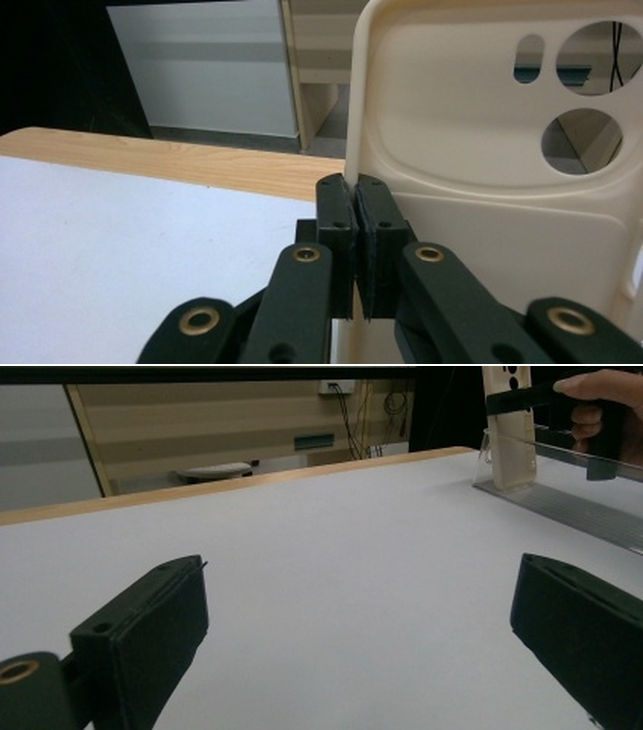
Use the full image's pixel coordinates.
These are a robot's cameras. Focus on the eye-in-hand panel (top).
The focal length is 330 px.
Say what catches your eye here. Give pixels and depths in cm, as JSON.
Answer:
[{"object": "cream phone case", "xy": [492, 166], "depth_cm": 14.3}]

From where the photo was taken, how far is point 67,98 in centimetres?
123.2

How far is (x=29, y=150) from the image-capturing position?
423mm

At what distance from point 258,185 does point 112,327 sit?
16.7 centimetres

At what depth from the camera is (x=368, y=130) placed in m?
0.15

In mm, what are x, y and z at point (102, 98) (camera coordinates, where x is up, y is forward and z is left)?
(322, 1283, 856)

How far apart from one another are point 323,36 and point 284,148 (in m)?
0.53

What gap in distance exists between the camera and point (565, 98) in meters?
0.12

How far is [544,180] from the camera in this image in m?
0.14

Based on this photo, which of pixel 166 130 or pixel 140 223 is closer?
pixel 140 223

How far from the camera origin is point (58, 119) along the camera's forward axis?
4.106 ft

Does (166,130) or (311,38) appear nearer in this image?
(311,38)

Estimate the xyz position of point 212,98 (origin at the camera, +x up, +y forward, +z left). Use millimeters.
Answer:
(375, 1503, 491)

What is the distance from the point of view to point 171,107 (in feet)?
5.28

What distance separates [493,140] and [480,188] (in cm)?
2.2

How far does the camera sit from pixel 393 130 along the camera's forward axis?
15.6cm

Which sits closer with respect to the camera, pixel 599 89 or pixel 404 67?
pixel 404 67

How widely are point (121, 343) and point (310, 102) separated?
1.38 metres
